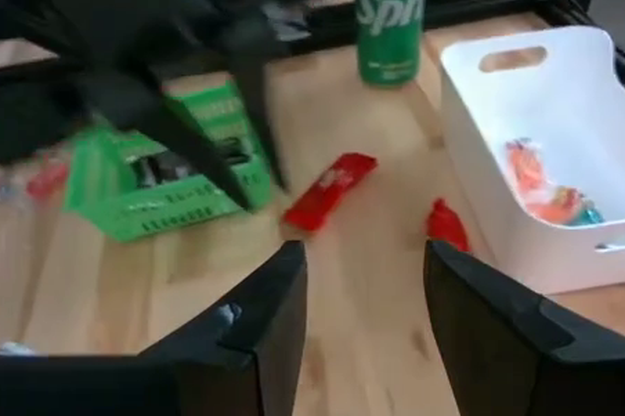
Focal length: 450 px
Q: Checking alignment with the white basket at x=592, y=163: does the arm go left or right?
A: The answer is right.
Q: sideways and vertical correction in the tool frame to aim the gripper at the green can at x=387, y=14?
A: Move the gripper 38 millimetres right and 58 millimetres up.
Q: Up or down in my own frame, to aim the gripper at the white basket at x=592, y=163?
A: You'd move down.
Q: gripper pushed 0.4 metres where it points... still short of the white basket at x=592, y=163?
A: no
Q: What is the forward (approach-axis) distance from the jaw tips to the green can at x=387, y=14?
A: 331 millimetres or so.
